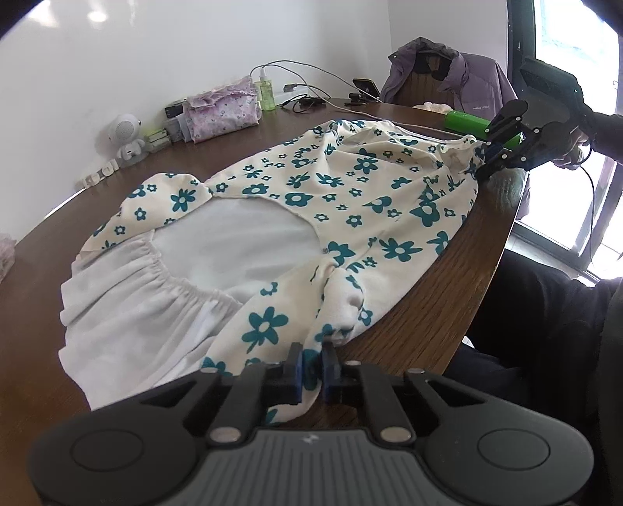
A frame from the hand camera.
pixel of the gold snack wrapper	not in frame
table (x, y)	(447, 311)
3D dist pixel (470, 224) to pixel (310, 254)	16.5 centimeters
